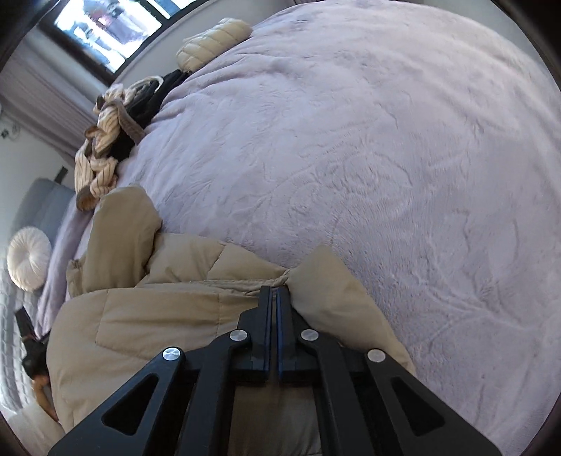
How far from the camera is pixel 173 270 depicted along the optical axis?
154 millimetres

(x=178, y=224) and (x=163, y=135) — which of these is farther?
(x=163, y=135)

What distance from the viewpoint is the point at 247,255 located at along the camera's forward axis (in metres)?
0.130

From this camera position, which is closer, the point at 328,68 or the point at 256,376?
the point at 256,376

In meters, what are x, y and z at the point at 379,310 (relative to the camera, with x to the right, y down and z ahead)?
(0.045, 0.030, 0.082)

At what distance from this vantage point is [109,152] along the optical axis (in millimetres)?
455

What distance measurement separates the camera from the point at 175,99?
1.432 feet

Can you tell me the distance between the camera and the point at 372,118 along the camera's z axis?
0.418 ft

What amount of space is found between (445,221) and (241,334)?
0.351 ft

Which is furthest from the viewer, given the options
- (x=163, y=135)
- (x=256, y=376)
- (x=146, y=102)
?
(x=146, y=102)

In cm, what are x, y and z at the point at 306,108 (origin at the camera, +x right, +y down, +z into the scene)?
(2.8, -11.8, 16.8)

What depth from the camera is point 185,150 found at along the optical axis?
9.78 inches

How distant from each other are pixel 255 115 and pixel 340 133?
0.111 metres

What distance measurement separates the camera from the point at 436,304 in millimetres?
71

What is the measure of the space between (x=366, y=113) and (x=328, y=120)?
0.102ft

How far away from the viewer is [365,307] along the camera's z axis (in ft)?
0.274

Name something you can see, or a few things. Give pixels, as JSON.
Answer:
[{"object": "round white cushion", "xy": [28, 258]}]

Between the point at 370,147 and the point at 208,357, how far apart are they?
0.141 m
